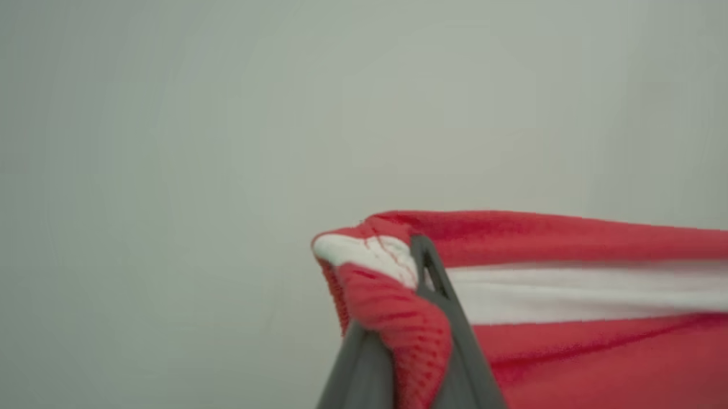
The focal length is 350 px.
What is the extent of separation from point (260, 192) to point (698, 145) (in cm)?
66.1

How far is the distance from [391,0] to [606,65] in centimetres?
30.4

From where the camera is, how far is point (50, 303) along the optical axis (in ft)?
1.364

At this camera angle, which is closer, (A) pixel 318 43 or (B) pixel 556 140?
(A) pixel 318 43

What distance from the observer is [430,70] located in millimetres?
420

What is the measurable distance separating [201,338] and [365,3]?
0.442 meters

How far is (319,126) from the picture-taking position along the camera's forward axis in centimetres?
41.8

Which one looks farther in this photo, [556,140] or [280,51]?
[556,140]

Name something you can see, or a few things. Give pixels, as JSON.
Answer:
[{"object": "red garment", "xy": [657, 360]}]

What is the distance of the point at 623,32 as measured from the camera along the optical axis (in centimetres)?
43.9

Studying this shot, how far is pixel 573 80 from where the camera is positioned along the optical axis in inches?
17.59

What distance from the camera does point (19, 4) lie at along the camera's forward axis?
353 mm

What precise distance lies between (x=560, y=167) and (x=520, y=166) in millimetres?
65

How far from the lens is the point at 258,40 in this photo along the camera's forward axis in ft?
1.274

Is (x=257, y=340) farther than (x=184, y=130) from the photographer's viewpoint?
Yes

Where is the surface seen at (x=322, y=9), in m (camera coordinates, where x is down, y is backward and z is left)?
(-0.208, -0.389, 0.042)

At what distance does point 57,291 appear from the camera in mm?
415

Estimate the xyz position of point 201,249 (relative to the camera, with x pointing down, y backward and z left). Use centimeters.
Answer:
(5.3, -42.7, 18.7)
